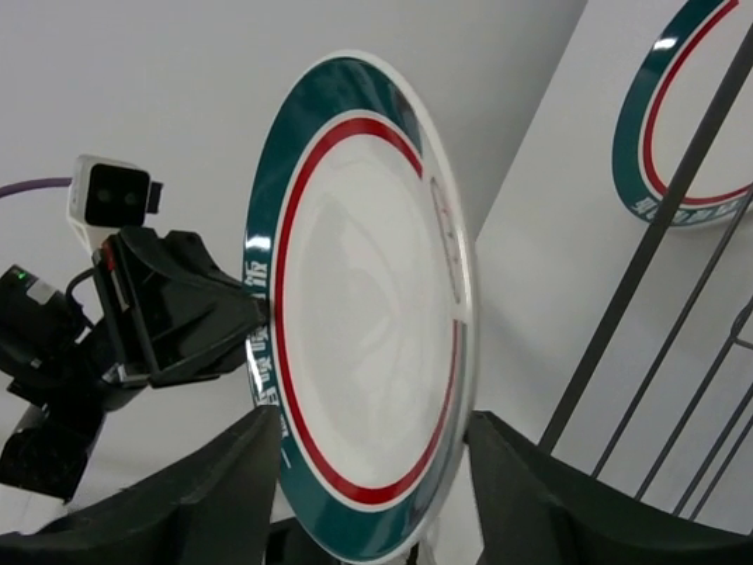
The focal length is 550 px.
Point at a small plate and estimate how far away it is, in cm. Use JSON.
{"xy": [360, 249], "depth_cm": 23.4}
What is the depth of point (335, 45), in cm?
66.9
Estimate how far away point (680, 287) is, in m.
0.374
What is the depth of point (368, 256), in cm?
22.9
